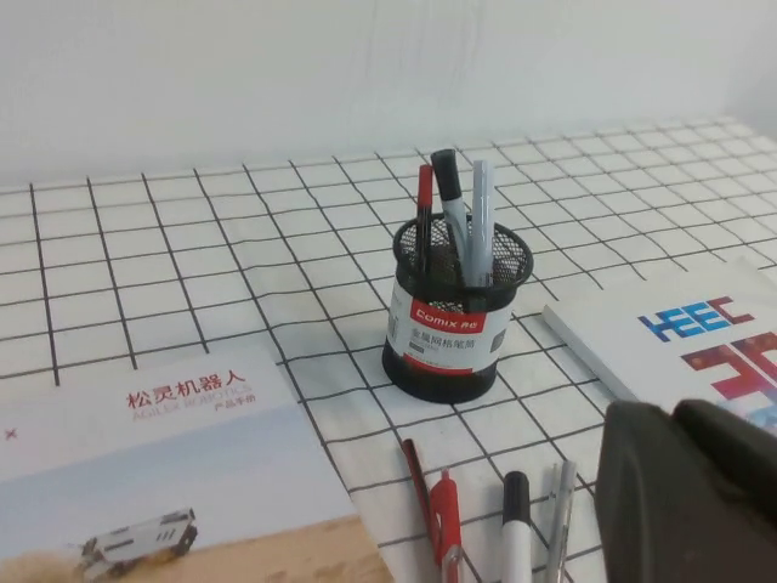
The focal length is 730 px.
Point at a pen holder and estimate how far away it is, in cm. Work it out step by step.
Location: (446, 330)
Edge pixels: (392, 299), (508, 321)
Apparent span = sqrt((508 - 392)**2 + (321 - 299)**2) = 118 px
Real span ~ 7.5 cm
Distance = focal length * real span / apparent span = 730 * 7.5 / 118 = 46.4 cm
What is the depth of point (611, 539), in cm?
11.0
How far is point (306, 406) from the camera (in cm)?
48.4
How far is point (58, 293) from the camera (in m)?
0.552
